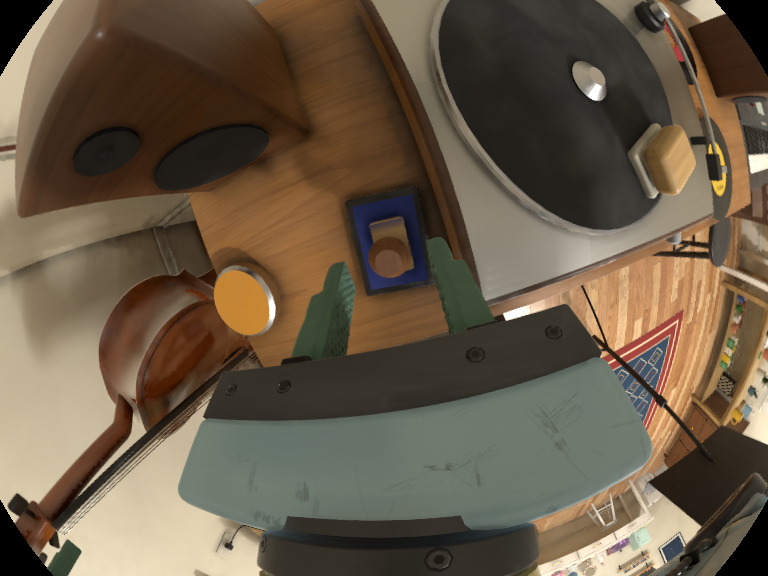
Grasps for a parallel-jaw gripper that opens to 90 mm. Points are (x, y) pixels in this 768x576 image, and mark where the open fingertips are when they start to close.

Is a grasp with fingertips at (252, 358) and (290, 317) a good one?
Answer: No

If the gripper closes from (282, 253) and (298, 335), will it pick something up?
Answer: No

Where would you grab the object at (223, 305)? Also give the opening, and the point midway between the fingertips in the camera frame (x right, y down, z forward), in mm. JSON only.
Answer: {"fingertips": [[228, 262], [273, 331]], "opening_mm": 90, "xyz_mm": [-145, 10, 261]}

